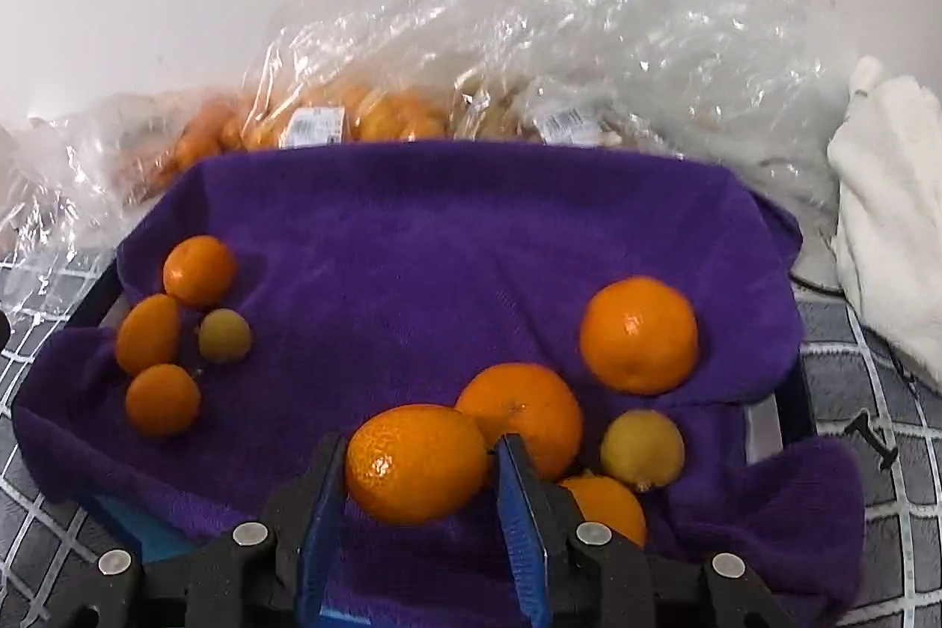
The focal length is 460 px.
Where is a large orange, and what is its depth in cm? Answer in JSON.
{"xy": [526, 400], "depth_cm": 13.1}
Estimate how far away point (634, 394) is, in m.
0.150
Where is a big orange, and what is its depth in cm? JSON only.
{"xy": [418, 460], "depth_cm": 10.5}
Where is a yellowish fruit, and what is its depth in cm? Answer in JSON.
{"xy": [643, 450], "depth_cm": 12.1}
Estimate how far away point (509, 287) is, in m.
0.198
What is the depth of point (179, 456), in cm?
16.8
